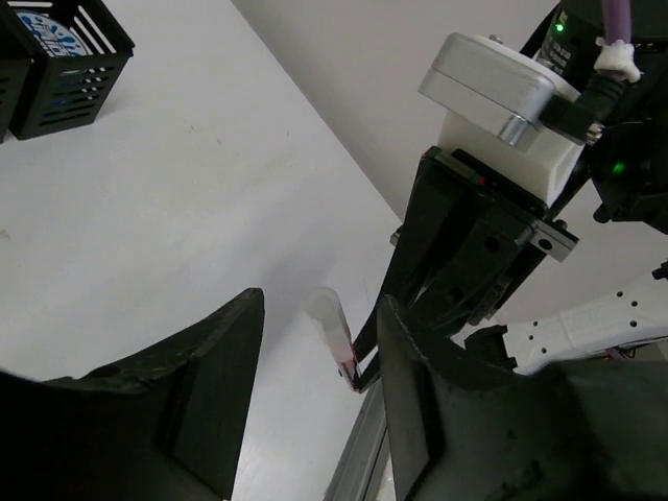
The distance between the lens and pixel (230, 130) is 56 cm.
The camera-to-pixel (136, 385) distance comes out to 6 cm.
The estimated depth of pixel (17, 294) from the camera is 31 cm.
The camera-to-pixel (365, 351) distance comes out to 22 cm.
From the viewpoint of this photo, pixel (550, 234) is 18 cm away.
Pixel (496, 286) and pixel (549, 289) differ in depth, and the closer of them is pixel (496, 286).
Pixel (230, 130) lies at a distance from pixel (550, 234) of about 48 cm.
